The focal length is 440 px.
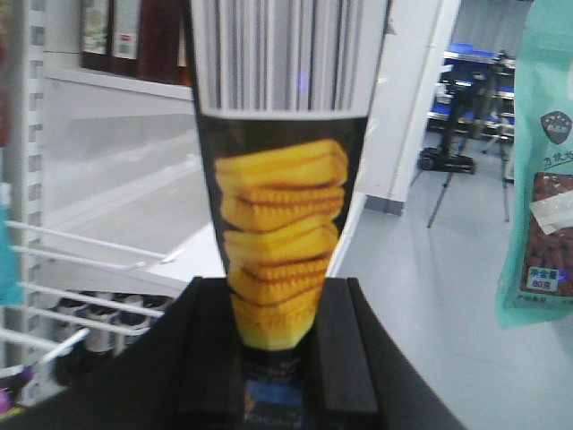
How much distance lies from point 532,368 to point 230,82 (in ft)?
7.214

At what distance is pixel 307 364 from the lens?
8.9 cm

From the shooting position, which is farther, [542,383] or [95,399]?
[542,383]

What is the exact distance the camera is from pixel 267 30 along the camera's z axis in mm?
68

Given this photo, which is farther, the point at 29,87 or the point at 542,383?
the point at 542,383

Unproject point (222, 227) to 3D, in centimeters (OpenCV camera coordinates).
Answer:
(-1.0, 0.5, 8.0)

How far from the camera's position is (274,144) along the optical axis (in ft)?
0.235

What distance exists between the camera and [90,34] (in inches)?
28.44

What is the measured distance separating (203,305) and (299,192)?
0.121ft

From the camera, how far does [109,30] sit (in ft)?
2.412

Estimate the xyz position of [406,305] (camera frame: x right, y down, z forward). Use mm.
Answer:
(626, 509, 2147)

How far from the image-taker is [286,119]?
0.071 meters

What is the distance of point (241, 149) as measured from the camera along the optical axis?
72 millimetres

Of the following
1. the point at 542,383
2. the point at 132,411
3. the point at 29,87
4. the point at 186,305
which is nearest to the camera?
the point at 132,411

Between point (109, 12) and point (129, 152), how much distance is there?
0.242m

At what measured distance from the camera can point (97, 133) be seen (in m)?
0.732

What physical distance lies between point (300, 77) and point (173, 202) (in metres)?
0.903

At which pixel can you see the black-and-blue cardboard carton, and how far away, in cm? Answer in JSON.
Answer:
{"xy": [282, 224], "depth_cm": 7.6}
